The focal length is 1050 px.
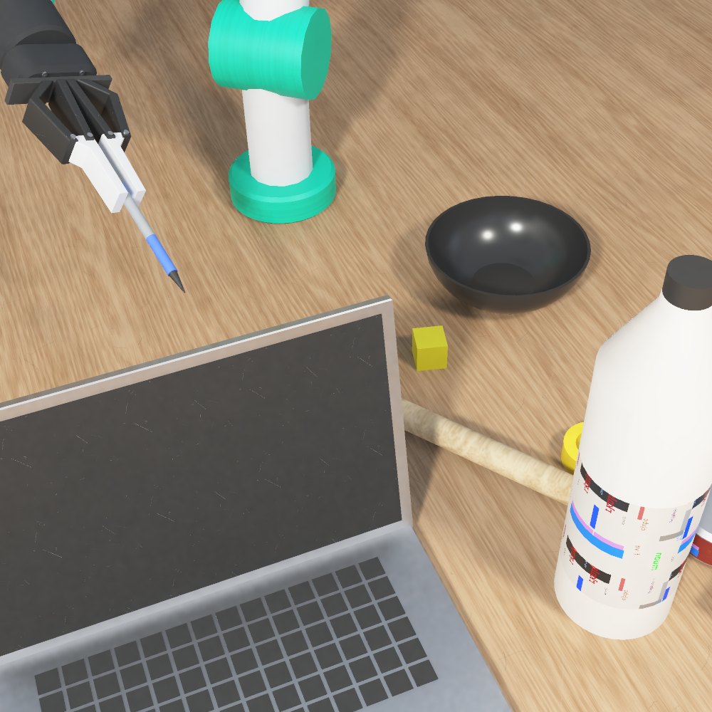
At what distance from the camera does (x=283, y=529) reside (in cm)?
78.4

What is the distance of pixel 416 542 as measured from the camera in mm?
819

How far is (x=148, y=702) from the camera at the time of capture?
0.73m

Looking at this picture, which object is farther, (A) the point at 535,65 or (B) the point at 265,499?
(A) the point at 535,65

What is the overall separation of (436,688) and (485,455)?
0.21m

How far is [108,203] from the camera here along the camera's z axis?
0.84 meters

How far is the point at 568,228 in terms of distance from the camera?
1.05 m

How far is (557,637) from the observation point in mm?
770

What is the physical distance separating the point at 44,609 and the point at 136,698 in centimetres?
9.0

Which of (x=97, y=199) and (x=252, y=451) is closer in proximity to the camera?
(x=252, y=451)

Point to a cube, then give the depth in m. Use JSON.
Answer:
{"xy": [429, 348], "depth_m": 0.955}

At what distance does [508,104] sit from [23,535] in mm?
853

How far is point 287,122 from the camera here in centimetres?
108.0

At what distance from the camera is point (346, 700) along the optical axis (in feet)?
2.37

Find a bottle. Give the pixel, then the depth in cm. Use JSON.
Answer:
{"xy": [641, 462], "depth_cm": 63.5}

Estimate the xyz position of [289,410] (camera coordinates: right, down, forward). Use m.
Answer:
(-0.047, 0.038, 0.733)

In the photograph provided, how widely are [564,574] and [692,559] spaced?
0.396 ft

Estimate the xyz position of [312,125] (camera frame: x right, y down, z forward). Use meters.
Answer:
(-0.053, -0.282, 1.284)
